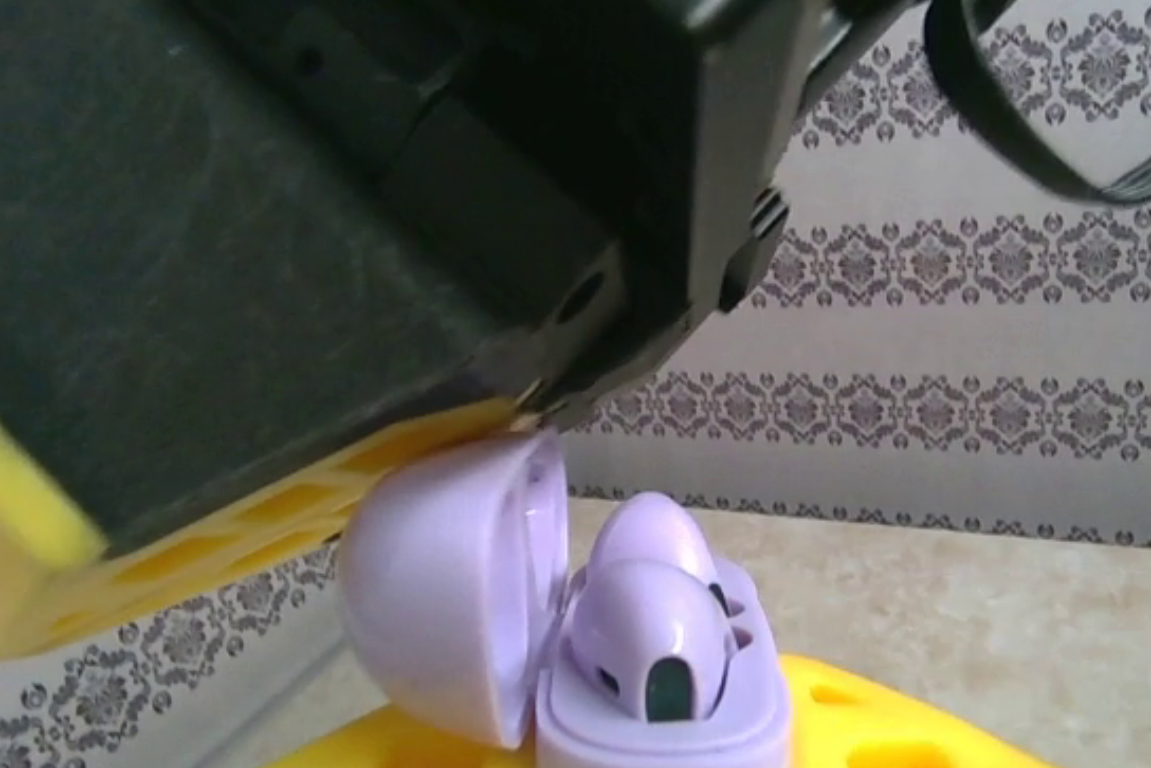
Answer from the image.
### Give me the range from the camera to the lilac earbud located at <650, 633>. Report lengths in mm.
About 67 millimeters

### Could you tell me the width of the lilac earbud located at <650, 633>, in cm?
About 1.4 centimeters

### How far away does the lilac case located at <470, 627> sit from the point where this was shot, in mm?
About 64 millimeters

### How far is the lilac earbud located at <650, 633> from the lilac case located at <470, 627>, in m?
About 0.014 meters

